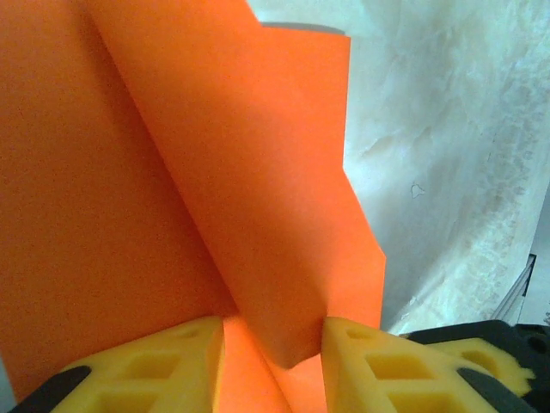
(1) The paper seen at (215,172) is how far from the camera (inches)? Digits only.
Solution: 2.9
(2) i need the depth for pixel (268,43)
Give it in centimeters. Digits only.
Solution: 8.0
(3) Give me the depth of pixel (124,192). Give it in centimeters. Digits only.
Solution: 6.7
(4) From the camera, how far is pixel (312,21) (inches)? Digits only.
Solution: 3.6
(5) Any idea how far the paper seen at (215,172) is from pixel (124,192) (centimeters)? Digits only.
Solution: 1.9
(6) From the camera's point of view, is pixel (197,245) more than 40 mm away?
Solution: yes
